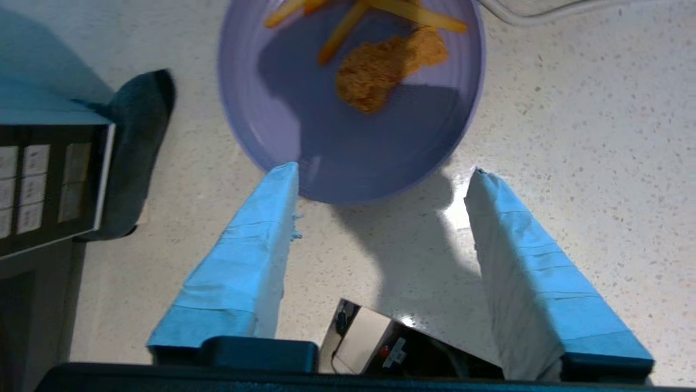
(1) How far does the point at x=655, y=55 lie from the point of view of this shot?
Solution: Approximately 23.0 cm.
